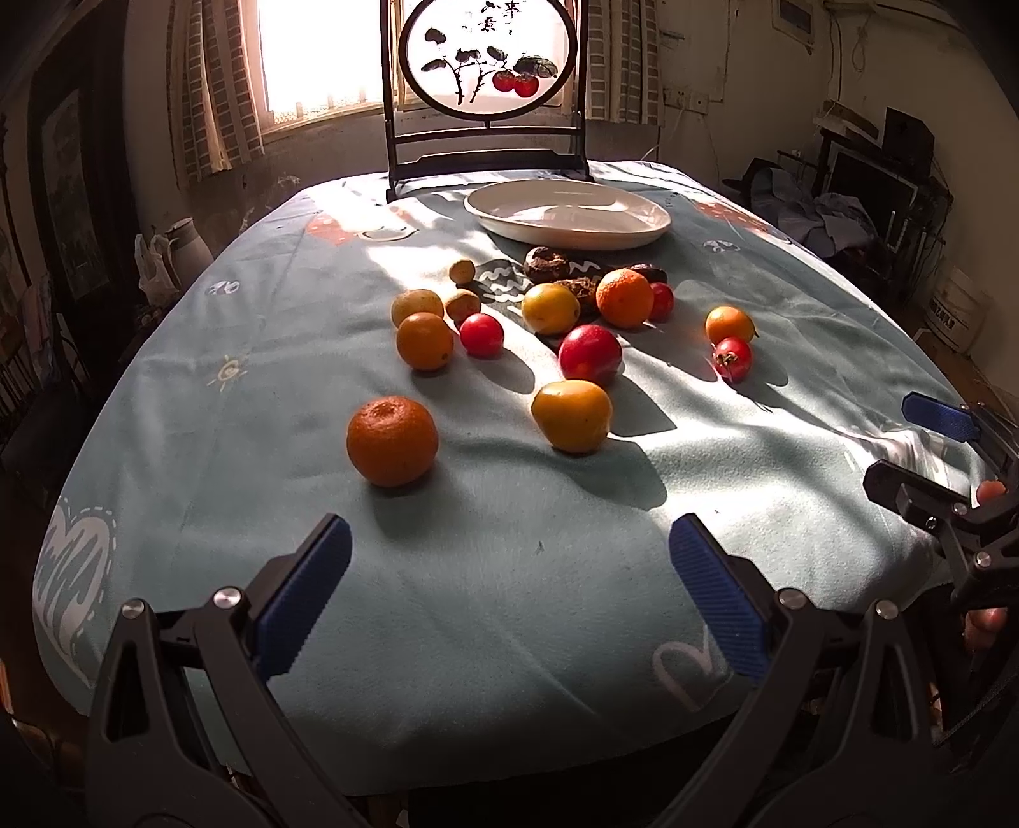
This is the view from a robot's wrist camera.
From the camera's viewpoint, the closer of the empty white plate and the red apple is the red apple.
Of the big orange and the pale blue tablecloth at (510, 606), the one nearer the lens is the pale blue tablecloth.
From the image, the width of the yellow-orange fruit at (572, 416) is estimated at four centimetres.
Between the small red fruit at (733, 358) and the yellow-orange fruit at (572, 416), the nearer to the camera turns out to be the yellow-orange fruit.
